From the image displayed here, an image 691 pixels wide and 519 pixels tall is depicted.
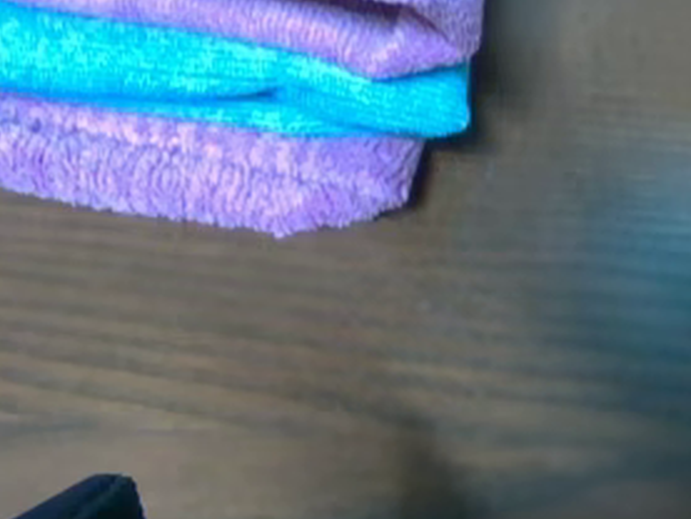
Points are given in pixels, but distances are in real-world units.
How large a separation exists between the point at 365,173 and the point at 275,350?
50 millimetres

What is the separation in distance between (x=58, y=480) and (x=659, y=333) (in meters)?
0.148

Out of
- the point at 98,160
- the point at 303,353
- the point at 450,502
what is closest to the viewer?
the point at 450,502

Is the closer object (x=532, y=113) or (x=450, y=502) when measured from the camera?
(x=450, y=502)

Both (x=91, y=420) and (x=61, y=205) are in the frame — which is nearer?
(x=91, y=420)

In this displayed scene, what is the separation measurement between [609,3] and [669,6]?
19 mm

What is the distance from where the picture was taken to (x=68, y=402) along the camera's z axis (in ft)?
0.711

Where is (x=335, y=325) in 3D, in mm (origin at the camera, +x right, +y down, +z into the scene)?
(-2, 17, 212)

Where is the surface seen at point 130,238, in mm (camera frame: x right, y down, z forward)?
(-57, -6, 238)

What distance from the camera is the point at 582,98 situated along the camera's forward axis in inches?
9.17

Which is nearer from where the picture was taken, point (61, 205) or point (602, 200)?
point (602, 200)

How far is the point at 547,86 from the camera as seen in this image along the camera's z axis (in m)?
0.238

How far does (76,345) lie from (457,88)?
117 mm

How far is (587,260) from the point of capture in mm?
207

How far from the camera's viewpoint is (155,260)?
233 mm

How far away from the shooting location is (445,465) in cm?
18.9

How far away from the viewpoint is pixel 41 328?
0.229m

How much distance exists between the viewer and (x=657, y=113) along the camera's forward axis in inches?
8.87

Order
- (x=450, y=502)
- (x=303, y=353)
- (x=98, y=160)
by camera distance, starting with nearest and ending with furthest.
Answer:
(x=450, y=502) → (x=303, y=353) → (x=98, y=160)

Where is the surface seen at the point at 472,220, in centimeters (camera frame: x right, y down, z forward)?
(3.5, -1.1, 22.0)

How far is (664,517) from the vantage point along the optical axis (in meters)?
0.173

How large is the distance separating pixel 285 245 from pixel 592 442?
9.7 cm

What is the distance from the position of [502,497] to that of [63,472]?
104 millimetres
